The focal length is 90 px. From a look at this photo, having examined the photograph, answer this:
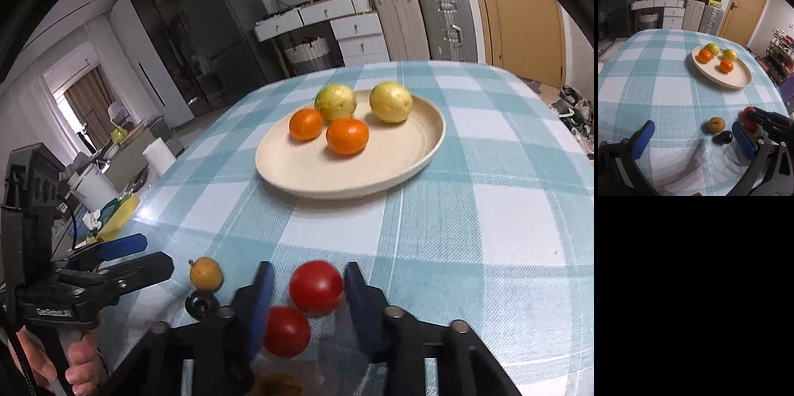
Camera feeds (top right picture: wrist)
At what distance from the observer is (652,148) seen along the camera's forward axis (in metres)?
0.134

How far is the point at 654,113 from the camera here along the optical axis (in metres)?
0.173

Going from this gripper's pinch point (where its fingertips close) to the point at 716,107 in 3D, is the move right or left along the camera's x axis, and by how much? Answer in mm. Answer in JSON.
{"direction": "right", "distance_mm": 52}

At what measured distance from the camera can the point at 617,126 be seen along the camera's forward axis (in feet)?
0.431

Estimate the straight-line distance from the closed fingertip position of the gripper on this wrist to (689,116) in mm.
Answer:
58

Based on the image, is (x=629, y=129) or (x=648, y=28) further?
(x=648, y=28)

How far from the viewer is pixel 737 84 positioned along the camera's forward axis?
27.9 centimetres

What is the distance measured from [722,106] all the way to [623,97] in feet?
0.792

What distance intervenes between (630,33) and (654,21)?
1.982 ft

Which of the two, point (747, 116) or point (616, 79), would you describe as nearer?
point (747, 116)

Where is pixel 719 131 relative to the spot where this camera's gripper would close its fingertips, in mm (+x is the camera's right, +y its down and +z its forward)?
(47, 31, 28)

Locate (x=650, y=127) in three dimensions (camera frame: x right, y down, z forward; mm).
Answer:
(-56, 37, 102)

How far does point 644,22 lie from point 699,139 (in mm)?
2177

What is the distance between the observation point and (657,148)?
0.450 feet

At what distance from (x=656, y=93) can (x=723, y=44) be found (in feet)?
1.667

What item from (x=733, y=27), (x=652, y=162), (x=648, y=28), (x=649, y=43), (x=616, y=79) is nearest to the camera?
(x=652, y=162)

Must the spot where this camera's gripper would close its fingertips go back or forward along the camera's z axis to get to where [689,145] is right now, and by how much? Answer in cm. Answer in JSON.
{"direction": "forward", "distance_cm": 2.4}

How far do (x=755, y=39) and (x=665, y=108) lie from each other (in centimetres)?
316.7

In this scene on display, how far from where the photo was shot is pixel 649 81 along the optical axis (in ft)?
0.697

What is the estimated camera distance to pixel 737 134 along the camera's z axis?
101 mm

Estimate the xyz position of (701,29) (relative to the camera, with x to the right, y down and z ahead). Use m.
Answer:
(0.124, -1.412, 1.530)

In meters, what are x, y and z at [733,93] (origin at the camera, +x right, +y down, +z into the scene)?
(0.111, -0.012, 0.258)

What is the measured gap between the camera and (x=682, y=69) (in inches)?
10.42

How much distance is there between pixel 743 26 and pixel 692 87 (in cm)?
290.0

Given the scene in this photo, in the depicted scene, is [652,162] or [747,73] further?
[747,73]

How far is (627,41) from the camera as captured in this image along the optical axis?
319 mm

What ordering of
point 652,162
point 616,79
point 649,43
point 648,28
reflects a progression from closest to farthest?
point 652,162 < point 616,79 < point 649,43 < point 648,28
